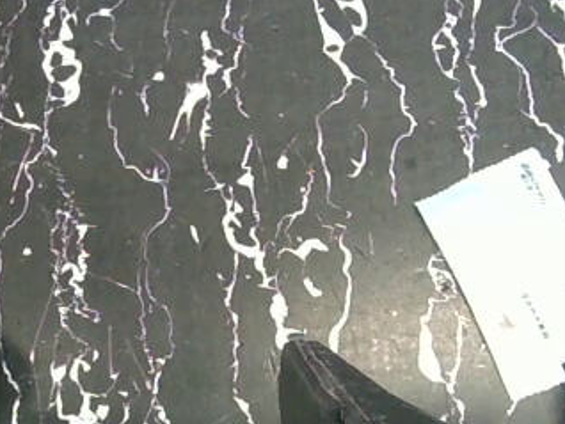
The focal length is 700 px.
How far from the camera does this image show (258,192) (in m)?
0.37

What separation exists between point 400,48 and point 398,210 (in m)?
0.08

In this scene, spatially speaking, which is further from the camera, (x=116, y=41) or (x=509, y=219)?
(x=116, y=41)

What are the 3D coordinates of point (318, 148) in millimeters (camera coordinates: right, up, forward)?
(18, 32, 371)

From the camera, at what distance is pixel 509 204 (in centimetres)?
34.4

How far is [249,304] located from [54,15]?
0.715ft

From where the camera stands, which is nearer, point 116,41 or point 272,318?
point 272,318

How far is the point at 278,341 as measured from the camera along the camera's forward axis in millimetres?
350

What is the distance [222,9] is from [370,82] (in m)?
0.10

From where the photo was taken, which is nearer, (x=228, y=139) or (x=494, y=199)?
(x=494, y=199)

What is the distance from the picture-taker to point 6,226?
39.5cm

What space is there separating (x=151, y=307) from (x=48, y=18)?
0.19 meters

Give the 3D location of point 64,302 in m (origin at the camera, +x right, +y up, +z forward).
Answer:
(-0.121, -0.050, 0.377)

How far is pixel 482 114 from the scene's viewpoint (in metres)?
0.36

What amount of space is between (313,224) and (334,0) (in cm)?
12.1

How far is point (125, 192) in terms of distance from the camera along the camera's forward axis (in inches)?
15.18

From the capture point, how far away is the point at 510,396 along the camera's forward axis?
324mm

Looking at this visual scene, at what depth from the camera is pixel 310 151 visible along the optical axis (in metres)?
0.37

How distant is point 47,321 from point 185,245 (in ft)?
0.30

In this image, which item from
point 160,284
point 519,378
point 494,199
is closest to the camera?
point 519,378

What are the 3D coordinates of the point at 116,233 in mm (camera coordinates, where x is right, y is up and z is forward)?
(-92, -12, 381)

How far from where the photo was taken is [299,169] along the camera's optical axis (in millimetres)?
370

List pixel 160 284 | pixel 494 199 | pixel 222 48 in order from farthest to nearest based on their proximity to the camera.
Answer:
1. pixel 222 48
2. pixel 160 284
3. pixel 494 199
